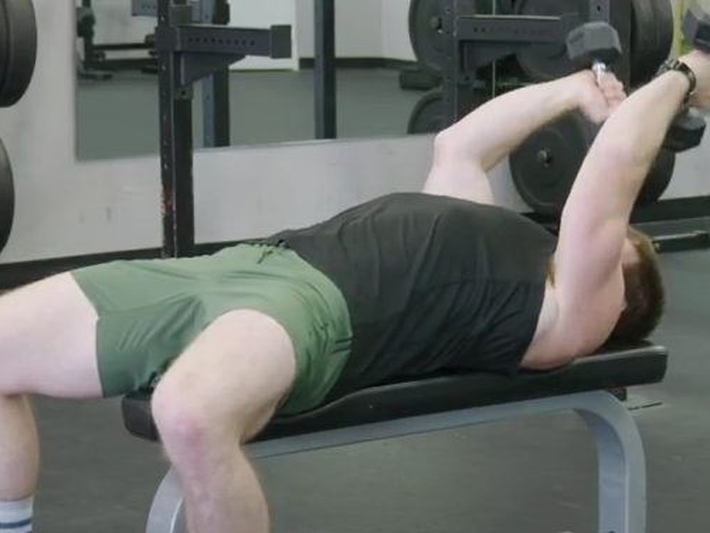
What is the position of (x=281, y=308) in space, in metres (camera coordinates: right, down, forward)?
(-0.09, 0.05, 2.05)

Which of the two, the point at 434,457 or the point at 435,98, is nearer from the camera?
the point at 434,457

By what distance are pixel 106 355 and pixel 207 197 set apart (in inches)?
119

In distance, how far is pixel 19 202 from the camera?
4.74m

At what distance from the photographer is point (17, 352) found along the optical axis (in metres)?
2.07

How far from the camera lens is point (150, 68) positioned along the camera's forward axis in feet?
20.2

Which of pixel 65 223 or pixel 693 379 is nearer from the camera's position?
pixel 693 379

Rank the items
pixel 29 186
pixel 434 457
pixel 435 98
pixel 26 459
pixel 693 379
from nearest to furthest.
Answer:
pixel 26 459 < pixel 434 457 < pixel 693 379 < pixel 29 186 < pixel 435 98

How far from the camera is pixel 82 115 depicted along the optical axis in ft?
16.4

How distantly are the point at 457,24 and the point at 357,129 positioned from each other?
1.18 meters

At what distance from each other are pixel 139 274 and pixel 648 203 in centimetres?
371

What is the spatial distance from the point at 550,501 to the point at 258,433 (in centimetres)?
104

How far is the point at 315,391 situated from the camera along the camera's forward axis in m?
2.07

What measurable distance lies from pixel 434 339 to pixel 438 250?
12cm

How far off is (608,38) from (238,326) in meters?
0.70

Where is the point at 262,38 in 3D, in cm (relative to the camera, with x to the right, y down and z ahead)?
(-20, -49, 357)

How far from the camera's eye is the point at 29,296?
212cm

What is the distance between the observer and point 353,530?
2.75 meters

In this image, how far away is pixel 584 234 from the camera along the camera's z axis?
2.16 m

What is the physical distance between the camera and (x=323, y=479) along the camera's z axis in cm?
307

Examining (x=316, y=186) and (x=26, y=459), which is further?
(x=316, y=186)

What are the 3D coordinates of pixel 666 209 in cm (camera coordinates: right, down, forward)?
(118, -22, 629)

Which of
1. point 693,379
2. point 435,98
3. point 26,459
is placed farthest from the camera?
point 435,98
